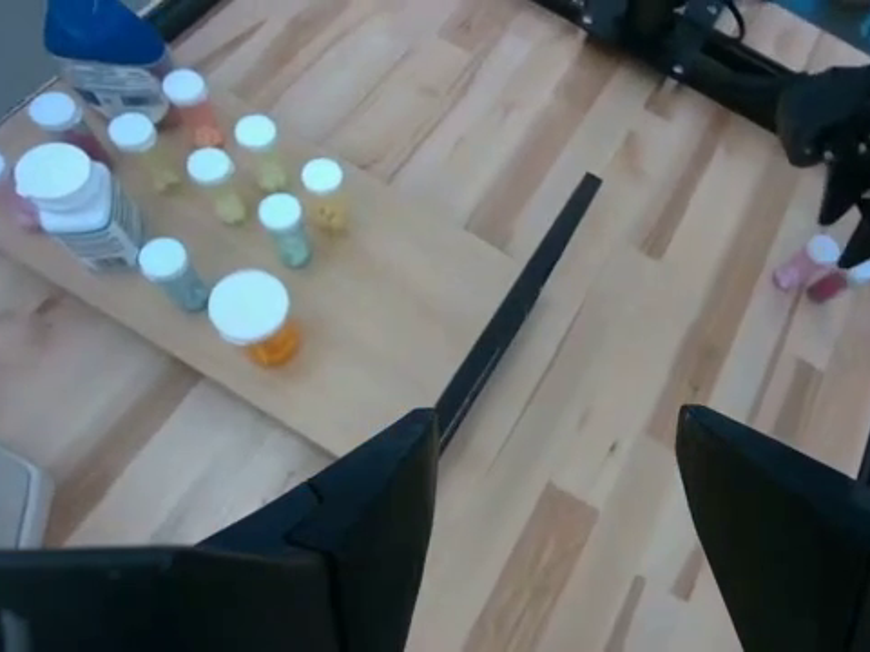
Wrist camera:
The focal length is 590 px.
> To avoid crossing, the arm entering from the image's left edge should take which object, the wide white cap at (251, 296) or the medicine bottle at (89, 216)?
The medicine bottle
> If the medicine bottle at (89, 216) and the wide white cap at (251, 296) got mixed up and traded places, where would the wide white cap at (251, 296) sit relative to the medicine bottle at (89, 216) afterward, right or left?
Left
